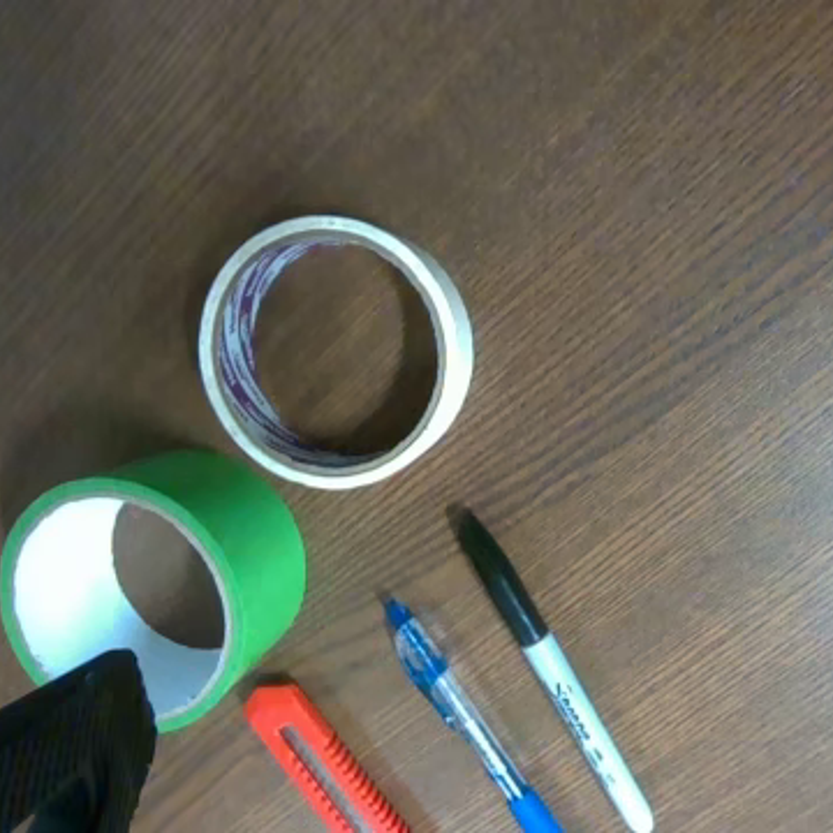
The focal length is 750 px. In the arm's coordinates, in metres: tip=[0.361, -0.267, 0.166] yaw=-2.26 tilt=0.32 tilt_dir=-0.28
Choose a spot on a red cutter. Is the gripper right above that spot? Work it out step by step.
Red cutter: pixel (318, 762)
Going straight down, the gripper lands at: (581, 447)
Error right in the picture ≈ -0.101 m
Error up in the picture ≈ -0.129 m
Picture right, in the arm's axes = (cos(yaw), sin(yaw)) = (cos(-2.26), sin(-2.26)) = (-0.636, -0.772)
Picture up, in the arm's axes = (-sin(yaw), cos(yaw)) = (0.772, -0.636)
Move = error right * picture right + error up * picture up = -0.101 * (-0.636, -0.772) + (-0.129) * (0.772, -0.636) = (-0.035, 0.160) m
Target = tip + move = (0.361, -0.267) + (-0.035, 0.160) = (0.326, -0.107) m
Length of the move = sqrt((-0.035)^2 + 0.160^2) = 0.164 m
Lined up (within 0.02 m)? 0.164 >= 0.02, so no
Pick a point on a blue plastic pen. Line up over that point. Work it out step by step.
Blue plastic pen: pixel (424, 662)
Going straight down, the gripper lands at: (581, 447)
Error right in the picture ≈ -0.057 m
Error up in the picture ≈ -0.082 m
Picture right, in the arm's axes = (cos(yaw), sin(yaw)) = (cos(-2.26), sin(-2.26)) = (-0.636, -0.772)
Picture up, in the arm's axes = (-sin(yaw), cos(yaw)) = (0.772, -0.636)
Move = error right * picture right + error up * picture up = -0.057 * (-0.636, -0.772) + (-0.082) * (0.772, -0.636) = (-0.027, 0.096) m
Target = tip + move = (0.361, -0.267) + (-0.027, 0.096) = (0.334, -0.171) m
Length of the move = sqrt((-0.027)^2 + 0.096^2) = 0.100 m
Lined up to begin with (within 0.02 m)? 0.100 >= 0.02, so no
